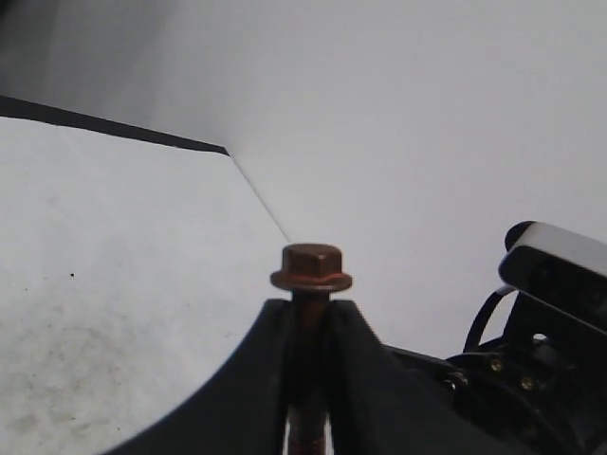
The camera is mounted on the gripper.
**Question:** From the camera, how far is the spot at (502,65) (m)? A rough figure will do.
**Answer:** Approx. 0.68 m.

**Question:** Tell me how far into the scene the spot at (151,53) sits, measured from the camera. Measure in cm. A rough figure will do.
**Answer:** Approx. 99 cm.

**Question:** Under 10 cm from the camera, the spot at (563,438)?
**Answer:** No.

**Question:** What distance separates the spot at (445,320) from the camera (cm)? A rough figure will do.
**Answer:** Approx. 75 cm.

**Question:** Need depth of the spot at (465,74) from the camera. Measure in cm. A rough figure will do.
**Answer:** Approx. 71 cm.

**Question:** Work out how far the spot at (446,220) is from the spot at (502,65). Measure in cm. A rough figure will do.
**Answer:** Approx. 24 cm.

